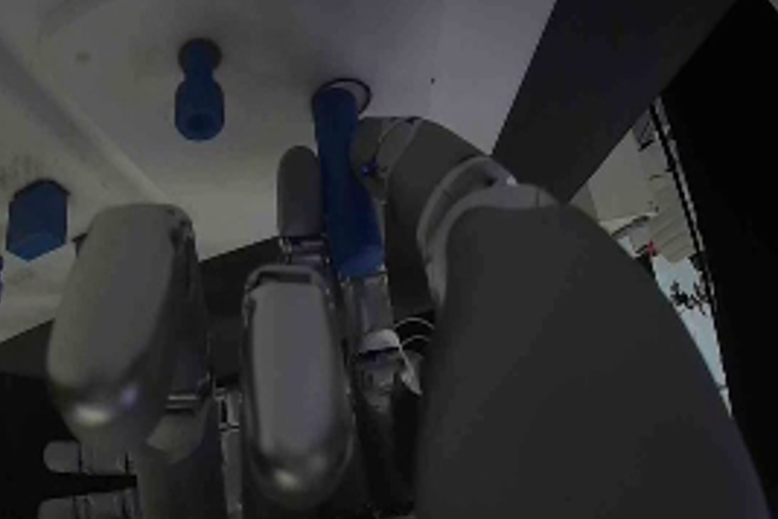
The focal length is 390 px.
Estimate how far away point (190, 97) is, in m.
0.084
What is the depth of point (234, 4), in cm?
8.4
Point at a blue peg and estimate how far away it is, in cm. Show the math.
Location: (193, 88)
Edges: (199, 39), (199, 141)
Span in the image = 141 - 39 = 102 px
Actual span ≈ 2.4 cm
Depth = focal length * actual span / span in the image = 390 * 2.4 / 102 = 9.2 cm
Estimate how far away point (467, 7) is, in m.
0.122
